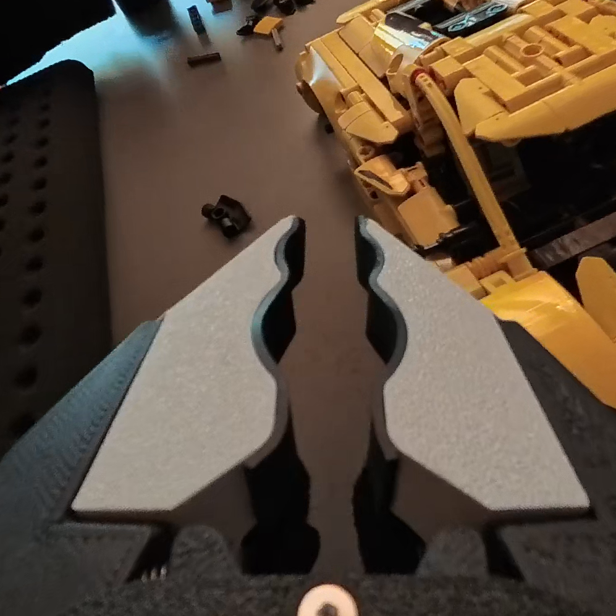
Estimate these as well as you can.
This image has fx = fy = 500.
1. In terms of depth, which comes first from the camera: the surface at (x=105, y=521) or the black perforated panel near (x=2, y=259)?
The surface at (x=105, y=521) sits closer.
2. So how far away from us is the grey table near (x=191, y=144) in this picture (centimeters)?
Roughly 29.9 centimeters.
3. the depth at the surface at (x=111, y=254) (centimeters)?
It's 26.8 centimeters away.
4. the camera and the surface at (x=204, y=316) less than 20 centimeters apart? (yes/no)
yes
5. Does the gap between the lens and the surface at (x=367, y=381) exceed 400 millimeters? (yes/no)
no
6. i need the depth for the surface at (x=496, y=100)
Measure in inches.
The camera is 5.8 inches from the surface at (x=496, y=100).
